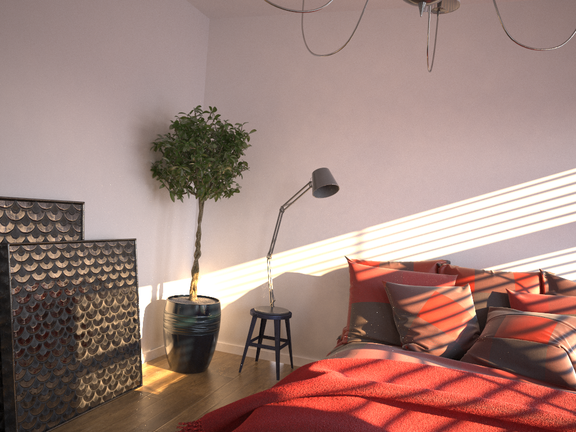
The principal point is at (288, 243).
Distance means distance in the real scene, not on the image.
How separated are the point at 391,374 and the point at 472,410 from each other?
46cm

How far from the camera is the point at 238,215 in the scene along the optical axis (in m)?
4.34

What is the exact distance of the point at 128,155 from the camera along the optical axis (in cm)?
353

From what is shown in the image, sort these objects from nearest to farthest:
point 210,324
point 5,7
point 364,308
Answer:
point 5,7 < point 364,308 < point 210,324

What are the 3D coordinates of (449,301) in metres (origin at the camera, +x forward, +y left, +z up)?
(3.13, -1.02, -0.36)

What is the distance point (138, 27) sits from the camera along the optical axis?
3.49m

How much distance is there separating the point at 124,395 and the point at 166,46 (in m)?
2.58

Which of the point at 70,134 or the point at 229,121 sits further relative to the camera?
the point at 229,121

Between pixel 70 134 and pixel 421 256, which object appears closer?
pixel 70 134

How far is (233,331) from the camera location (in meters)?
4.39

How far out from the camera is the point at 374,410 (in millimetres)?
1924

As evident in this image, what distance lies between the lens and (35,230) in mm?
2723

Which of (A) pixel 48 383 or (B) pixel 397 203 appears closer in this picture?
(A) pixel 48 383

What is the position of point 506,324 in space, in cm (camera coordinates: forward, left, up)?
(284, -124, -46)

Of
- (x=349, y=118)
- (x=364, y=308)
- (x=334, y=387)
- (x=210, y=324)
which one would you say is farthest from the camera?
(x=349, y=118)

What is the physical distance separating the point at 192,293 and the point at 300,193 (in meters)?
1.20

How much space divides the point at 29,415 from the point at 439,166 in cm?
312

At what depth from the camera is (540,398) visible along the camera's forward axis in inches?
80.8

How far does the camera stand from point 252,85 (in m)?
4.26

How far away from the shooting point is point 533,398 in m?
2.06

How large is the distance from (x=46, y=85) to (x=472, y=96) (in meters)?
2.86

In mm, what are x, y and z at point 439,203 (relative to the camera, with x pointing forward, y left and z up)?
(3775, -1149, 299)

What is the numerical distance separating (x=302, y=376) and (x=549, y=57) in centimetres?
286
